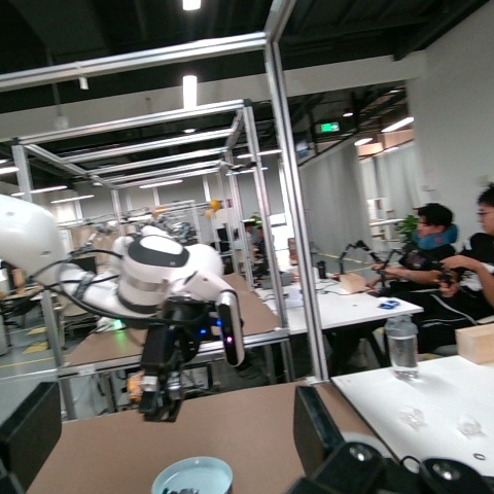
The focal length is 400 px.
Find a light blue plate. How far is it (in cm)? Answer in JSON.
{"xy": [192, 477], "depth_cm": 93.6}
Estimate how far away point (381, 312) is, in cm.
210.6
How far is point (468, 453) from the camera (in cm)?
87.7
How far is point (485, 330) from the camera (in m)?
1.31
